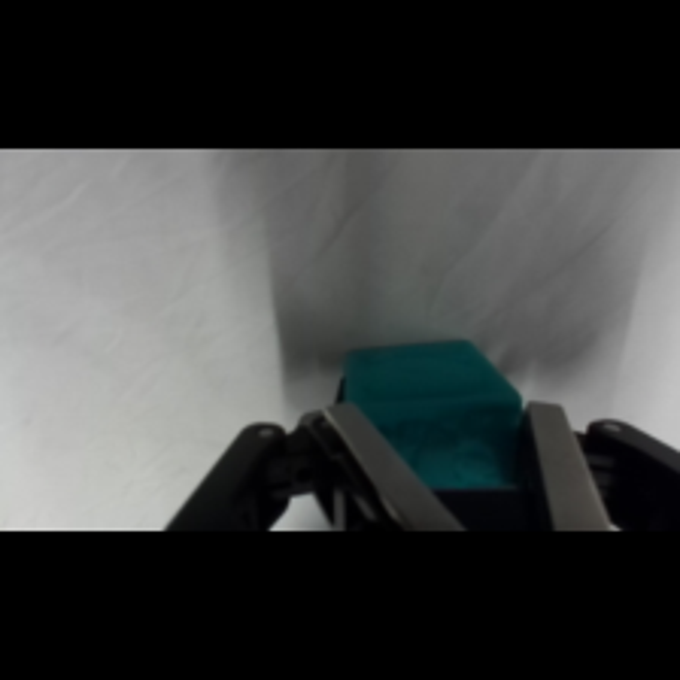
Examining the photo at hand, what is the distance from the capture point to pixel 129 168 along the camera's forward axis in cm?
13.9

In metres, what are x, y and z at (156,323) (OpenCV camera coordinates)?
(-0.079, -0.009, 0.157)

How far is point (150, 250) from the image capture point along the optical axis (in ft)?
0.48

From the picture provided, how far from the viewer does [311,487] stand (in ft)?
0.36

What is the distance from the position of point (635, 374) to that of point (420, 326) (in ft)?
0.30

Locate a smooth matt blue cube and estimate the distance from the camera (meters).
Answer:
[435, 417], 0.115 meters

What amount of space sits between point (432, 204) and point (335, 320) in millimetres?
58

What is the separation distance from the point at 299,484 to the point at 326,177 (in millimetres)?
108

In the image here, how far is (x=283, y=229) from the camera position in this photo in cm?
14.3

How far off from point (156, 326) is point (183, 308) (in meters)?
0.01

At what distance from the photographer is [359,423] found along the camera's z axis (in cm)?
10.3

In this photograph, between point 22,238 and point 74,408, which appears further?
point 74,408

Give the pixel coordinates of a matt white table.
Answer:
(138, 335)

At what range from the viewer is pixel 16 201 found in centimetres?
14.5

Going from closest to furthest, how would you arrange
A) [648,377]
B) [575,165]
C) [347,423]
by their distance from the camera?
[347,423]
[575,165]
[648,377]

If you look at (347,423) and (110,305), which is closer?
(347,423)

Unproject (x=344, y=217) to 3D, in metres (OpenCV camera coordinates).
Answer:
(0.001, -0.049, 0.141)

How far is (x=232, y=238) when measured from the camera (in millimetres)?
145

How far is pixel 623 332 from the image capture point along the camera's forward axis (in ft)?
0.49
